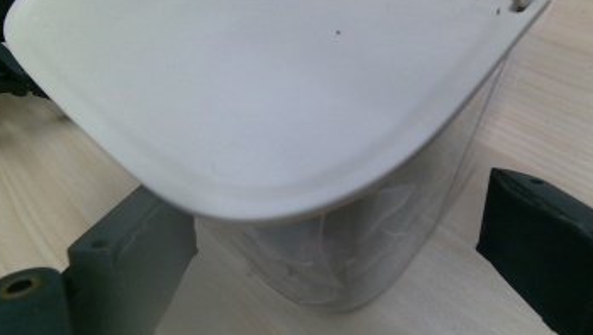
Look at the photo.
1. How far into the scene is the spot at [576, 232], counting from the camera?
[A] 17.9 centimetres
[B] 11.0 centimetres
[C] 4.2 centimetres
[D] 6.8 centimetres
[D] 6.8 centimetres
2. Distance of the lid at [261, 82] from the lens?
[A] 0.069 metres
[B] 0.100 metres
[B] 0.100 metres
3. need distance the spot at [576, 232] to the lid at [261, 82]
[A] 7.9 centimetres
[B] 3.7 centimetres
[A] 7.9 centimetres
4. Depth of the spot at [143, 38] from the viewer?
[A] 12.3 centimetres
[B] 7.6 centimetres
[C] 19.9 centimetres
[A] 12.3 centimetres
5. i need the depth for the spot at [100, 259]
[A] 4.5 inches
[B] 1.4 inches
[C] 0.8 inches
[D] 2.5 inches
[D] 2.5 inches
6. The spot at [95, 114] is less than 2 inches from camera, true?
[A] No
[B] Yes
[A] No
